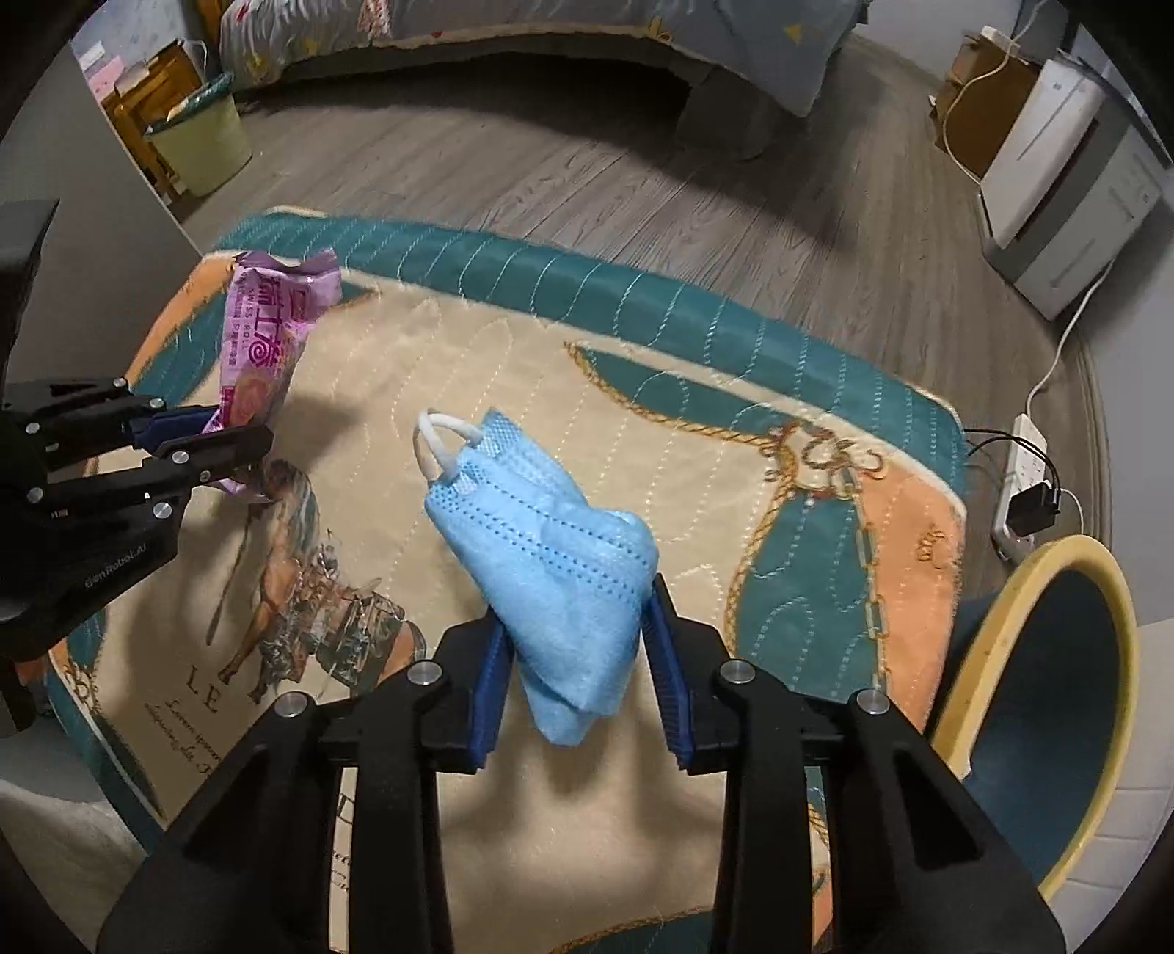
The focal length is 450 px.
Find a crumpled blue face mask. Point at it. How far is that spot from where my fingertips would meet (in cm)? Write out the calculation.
Where the fingertips would meet: pixel (585, 605), depth ≈ 12.9 cm
Crumpled blue face mask: pixel (557, 543), depth ≈ 9.8 cm
Forward = object depth - fingertip depth = 9.8 - 12.9 = -3.1 cm
Right of the fingertips ≈ -0.6 cm
Down from the fingertips ≈ -2.3 cm
Distance = √(forward² + right² + down²) = √((-3.1)² + (-0.6)² + (-2.3)²) = 3.9 cm
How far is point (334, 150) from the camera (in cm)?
64.5
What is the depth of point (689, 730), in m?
0.067
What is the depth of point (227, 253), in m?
0.213
